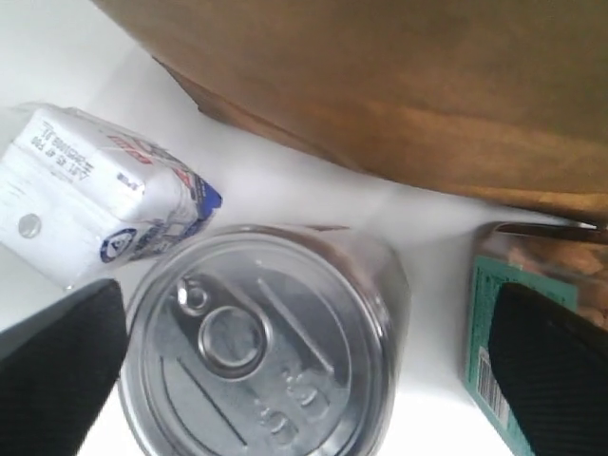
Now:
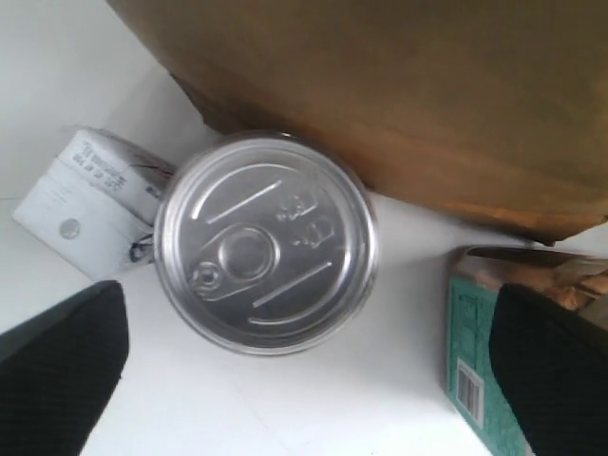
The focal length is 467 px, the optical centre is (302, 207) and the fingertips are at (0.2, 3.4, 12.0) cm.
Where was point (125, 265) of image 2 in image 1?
[96, 266]
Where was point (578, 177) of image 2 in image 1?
out of view
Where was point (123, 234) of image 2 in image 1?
[91, 230]
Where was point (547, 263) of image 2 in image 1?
[595, 242]
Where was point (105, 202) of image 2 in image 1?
[70, 194]
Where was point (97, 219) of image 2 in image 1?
[60, 214]
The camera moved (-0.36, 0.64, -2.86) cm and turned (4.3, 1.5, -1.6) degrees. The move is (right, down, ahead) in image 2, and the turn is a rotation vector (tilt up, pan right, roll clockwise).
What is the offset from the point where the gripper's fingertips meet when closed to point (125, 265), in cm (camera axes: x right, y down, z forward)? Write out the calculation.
In image 1: (96, 266)
Lens distortion: small
Corrected for the turn = (96, 266) rotated by (-4.3, -1.5, 1.6) degrees = (77, 297)
Parallax in x = 77 − 125 = -48 px
Pixels from centre = 77 − 302 = -225 px
Depth = (focal length × move right − pixels from centre × move ahead) ÷ parallax = (467 × (-0.36) − (-225) × (-2.86)) ÷ (-48) = (-168.12 − 643.5) ÷ (-48) = -811.62 ÷ (-48) = 16.9 cm
Right of the camera = (x − centre x) × depth ÷ focal length = (125 − 302) × 16.9 ÷ 467 = -6.4 cm
Down from the camera = (y − centre y) × depth ÷ focal length = (265 − 207) × 16.9 ÷ 467 = 2.1 cm
From the fingertips = (right, down, depth) − fingertips = (-6.4, 2.1, 16.9) − (0.2, 3.4, 12.0) = (-6.6, -1.3, 4.9) cm
Is that point where the fingertips would close? no
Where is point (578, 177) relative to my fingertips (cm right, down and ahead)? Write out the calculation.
In image 1: out of view, so can't triangulate
Estimated depth ≈ 12.6 cm
Right of the camera = (x − centre x) × depth ÷ focal length = (578 − 302) × 12.6 ÷ 467 = 7.4 cm
Down from the camera = (y − centre y) × depth ÷ focal length = (177 − 207) × 12.6 ÷ 467 = -0.8 cm
From the fingertips = (right, down, depth) − fingertips = (7.4, -0.8, 12.6) − (0.2, 3.4, 12.0) = (7.2, -4.2, 0.6) cm
Is that point where the fingertips would close? no
